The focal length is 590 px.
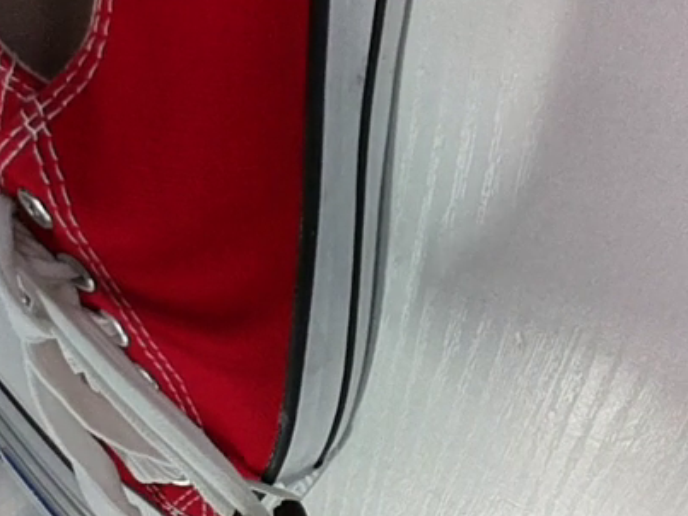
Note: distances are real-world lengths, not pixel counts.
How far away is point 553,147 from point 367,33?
0.124 ft

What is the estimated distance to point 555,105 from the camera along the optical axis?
0.095 meters

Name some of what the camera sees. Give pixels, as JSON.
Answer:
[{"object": "lace strand", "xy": [104, 404]}]

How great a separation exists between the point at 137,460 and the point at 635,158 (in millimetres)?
130

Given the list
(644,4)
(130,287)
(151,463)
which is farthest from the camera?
(151,463)

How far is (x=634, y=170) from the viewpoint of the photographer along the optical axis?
9.0 centimetres

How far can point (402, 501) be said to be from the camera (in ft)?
0.498

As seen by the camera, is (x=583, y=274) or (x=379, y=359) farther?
(x=379, y=359)

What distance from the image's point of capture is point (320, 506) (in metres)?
0.175

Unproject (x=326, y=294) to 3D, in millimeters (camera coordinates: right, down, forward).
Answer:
(-3, 7, 112)

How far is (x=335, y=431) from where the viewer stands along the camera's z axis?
14.2 centimetres

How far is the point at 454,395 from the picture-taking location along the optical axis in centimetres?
12.9

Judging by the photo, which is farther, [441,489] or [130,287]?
[441,489]

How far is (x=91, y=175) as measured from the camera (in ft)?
0.292

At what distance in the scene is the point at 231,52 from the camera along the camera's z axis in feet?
0.264

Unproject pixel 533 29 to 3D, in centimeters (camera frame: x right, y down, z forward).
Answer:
(3.3, -3.8, 9.2)

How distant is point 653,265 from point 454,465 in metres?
0.070

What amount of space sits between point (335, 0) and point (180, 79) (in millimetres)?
27
